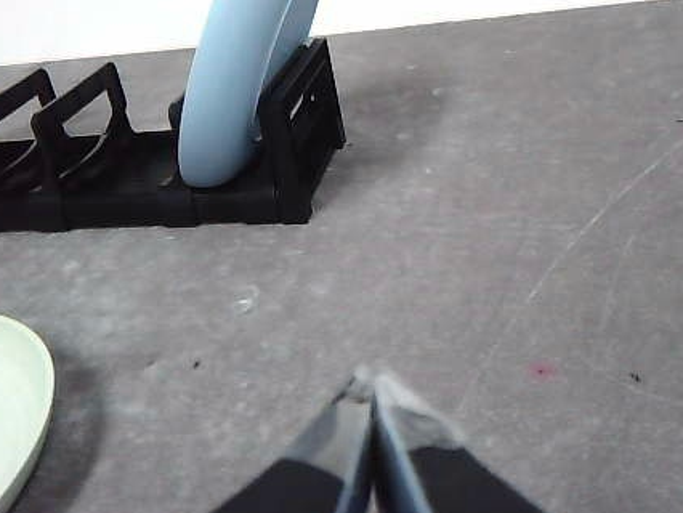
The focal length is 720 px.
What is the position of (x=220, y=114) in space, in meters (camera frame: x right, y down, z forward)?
(-0.064, -0.075, 0.386)

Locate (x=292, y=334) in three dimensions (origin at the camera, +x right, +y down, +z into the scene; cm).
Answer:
(-2.3, 3.7, 34.8)

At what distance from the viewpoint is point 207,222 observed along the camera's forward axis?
0.46m

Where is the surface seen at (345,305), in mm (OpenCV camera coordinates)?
(2, 24, 360)

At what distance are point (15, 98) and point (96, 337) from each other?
0.714 feet

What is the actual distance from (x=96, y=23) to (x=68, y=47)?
0.165ft

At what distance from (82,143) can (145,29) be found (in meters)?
0.34

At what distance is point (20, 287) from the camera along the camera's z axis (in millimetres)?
429

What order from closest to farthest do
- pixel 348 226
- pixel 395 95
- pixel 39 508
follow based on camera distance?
1. pixel 39 508
2. pixel 348 226
3. pixel 395 95

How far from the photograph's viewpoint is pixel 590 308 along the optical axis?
1.064 ft

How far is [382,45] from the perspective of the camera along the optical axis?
0.70m

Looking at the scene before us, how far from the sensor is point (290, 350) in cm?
33.8

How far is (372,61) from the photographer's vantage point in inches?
26.29

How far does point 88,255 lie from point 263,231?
0.11 metres

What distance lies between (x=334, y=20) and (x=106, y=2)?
0.829ft

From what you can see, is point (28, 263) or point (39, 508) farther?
point (28, 263)

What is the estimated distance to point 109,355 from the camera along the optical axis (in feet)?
1.18

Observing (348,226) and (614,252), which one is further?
(348,226)

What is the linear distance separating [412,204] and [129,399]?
198mm

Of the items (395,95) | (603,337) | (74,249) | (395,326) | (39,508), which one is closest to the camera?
(39,508)

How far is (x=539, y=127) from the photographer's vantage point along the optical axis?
19.43 inches

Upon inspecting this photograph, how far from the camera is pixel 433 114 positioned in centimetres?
54.5

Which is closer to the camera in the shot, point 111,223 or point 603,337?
point 603,337
